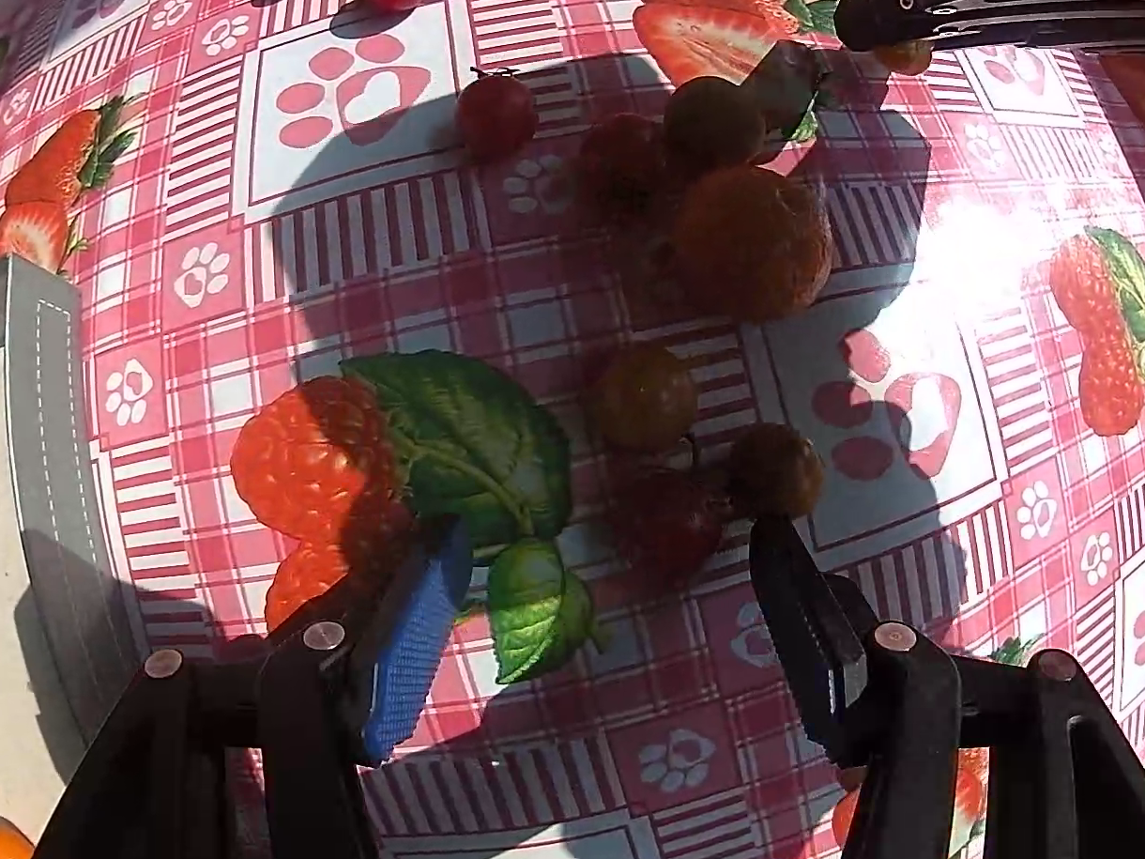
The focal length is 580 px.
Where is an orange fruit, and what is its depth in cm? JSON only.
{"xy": [753, 241], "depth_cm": 11.6}
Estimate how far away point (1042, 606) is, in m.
0.14
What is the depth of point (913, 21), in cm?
12.3
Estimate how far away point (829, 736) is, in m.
0.06
